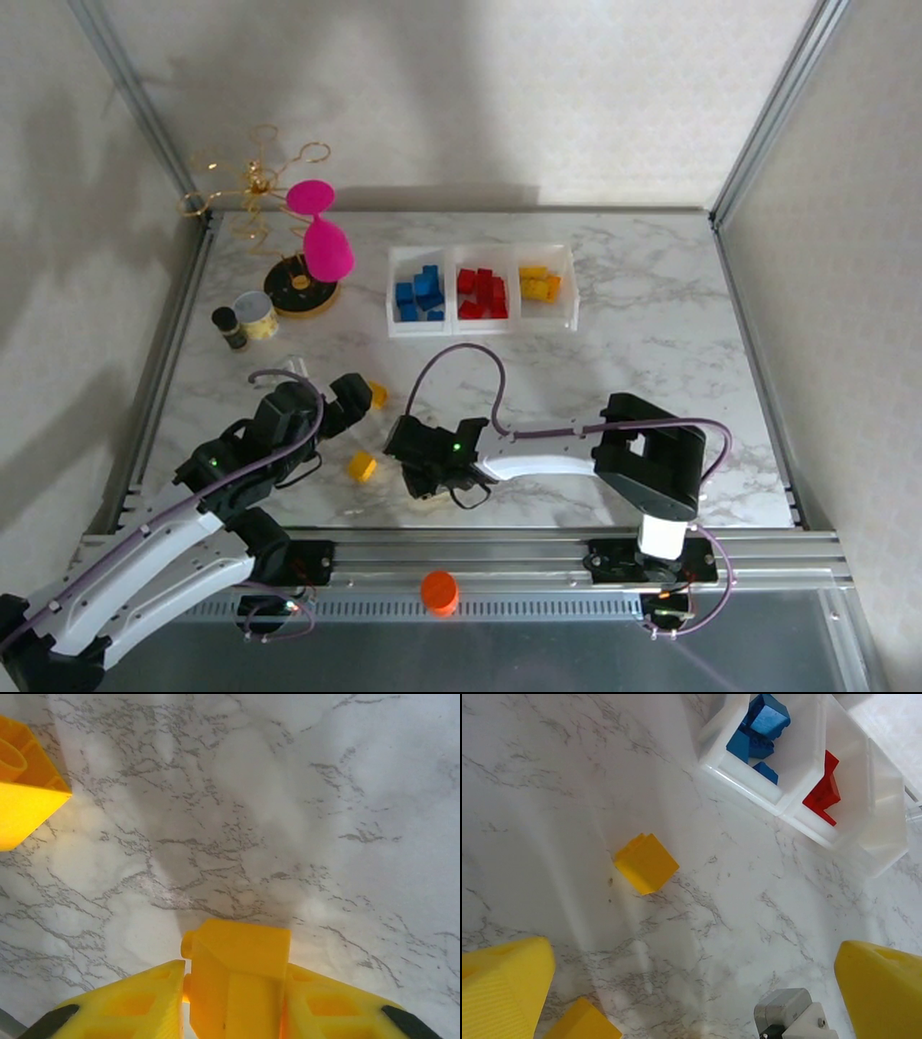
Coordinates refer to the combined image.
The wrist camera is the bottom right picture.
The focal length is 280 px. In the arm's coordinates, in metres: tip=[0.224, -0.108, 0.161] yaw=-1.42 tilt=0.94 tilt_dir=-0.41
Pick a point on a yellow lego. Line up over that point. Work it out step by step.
Yellow lego: at (645, 863)
Where the gripper would land: (577, 940)
Gap right in the image ~ 0.039 m
Gap up in the image ~ 0.061 m
Image right, in the arm's axes = (cos(yaw), sin(yaw)) = (cos(-1.42), sin(-1.42)) = (0.150, -0.989)
Image up, in the arm's axes = (-sin(yaw), cos(yaw)) = (0.989, 0.150)
Move = gap right * image right + gap up * image up = 0.039 * (0.150, -0.989) + 0.061 * (0.989, 0.150) = (0.066, -0.029) m
New position = tip + move = (0.224, -0.108) + (0.066, -0.029) = (0.290, -0.137) m
Length of the move = sqrt(0.066**2 + (-0.029)**2) = 0.072 m
Lined up already (within 0.02 m)? 0.072 >= 0.02, so no
